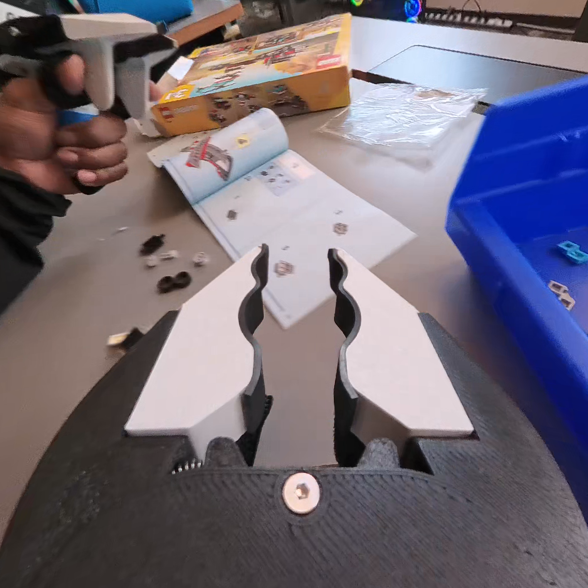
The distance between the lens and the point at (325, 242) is 26.0 centimeters.
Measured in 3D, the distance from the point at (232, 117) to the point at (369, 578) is 47.3 centimeters.
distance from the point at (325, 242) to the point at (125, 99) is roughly 22.2 centimeters
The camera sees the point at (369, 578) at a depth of 4.4 centimeters.
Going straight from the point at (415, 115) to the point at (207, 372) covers 36.2 centimeters.
